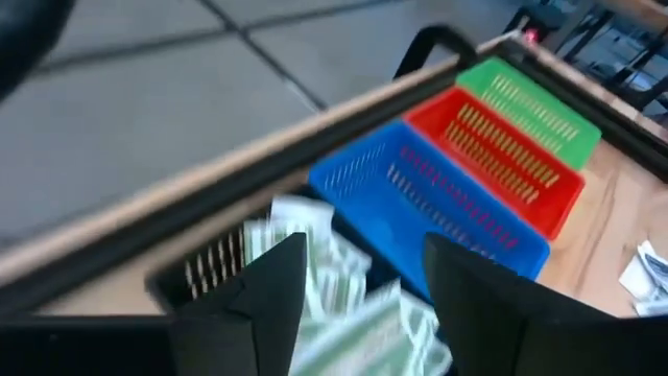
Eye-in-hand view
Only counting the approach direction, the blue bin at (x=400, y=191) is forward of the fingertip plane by 19.7 cm.
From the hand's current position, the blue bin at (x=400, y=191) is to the right.
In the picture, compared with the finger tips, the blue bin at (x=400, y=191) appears higher.
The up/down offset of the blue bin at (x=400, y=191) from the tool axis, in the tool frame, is 5.2 cm down.
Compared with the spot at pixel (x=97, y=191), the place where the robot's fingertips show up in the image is lower.
